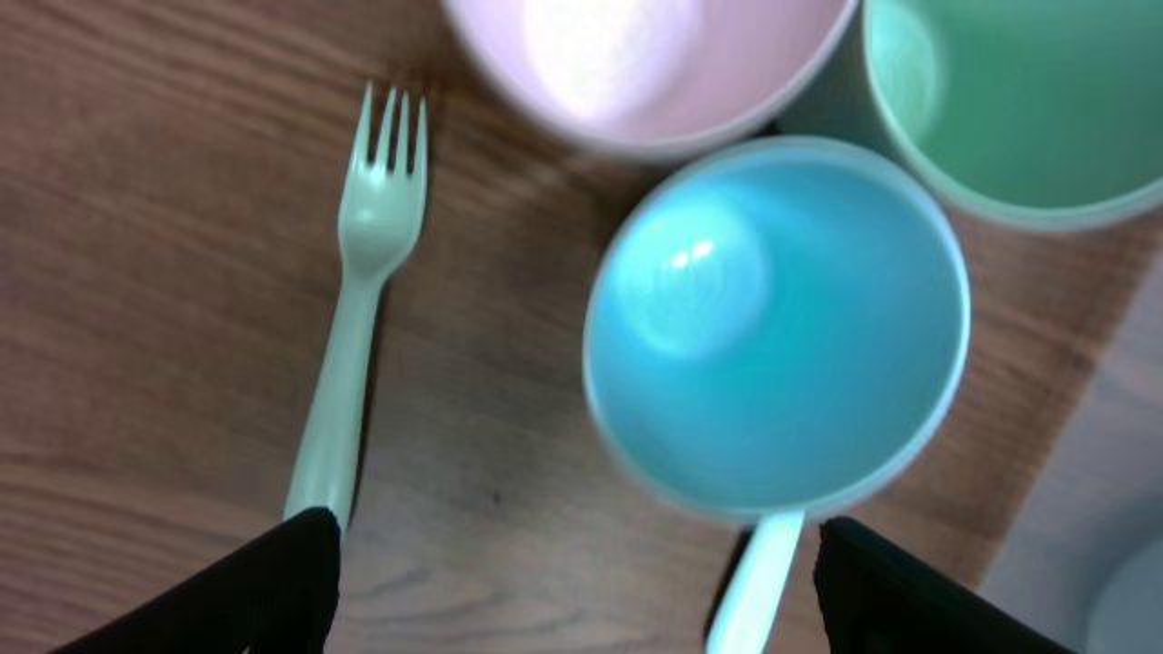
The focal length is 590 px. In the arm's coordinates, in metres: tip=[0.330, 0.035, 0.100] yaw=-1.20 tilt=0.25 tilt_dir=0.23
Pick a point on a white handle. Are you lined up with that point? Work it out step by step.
White handle: at (733, 616)
Where the gripper would land: (569, 361)
Gap right in the image ≈ 0.063 m
Gap up in the image ≈ -0.098 m
Image right, in the arm's axes = (cos(yaw), sin(yaw)) = (cos(-1.20), sin(-1.20)) = (0.362, -0.932)
Image up, in the arm's axes = (-sin(yaw), cos(yaw)) = (0.932, 0.362)
Move = gap right · image right + gap up · image up = 0.063 · (0.362, -0.932) + (-0.098) · (0.932, 0.362) = (-0.069, -0.094) m
Goal = tip + move = (0.330, 0.035) + (-0.069, -0.094) = (0.261, -0.059) m
Length of the move = √((-0.069)² + (-0.094)²) = 0.117 m
Lined up (within 0.02 m)? 0.117 ≥ 0.02, so no
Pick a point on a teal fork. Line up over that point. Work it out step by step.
Teal fork: at (382, 208)
Where the gripper would land: (569, 361)
Gap right in the image ≈ -0.059 m
Gap up in the image ≈ 0.051 m
Image right, in the arm's axes = (cos(yaw), sin(yaw)) = (cos(-1.20), sin(-1.20)) = (0.362, -0.932)
Image up, in the arm's axes = (-sin(yaw), cos(yaw)) = (0.932, 0.362)
Move = gap right · image right + gap up · image up = -0.059 · (0.362, -0.932) + 0.051 · (0.932, 0.362) = (0.026, 0.073) m
Goal = tip + move = (0.330, 0.035) + (0.026, 0.073) = (0.356, 0.108) m
Length of the move = √(0.026² + 0.073²) = 0.077 m
Lined up to begin with (within 0.02 m)? 0.077 ≥ 0.02, so no
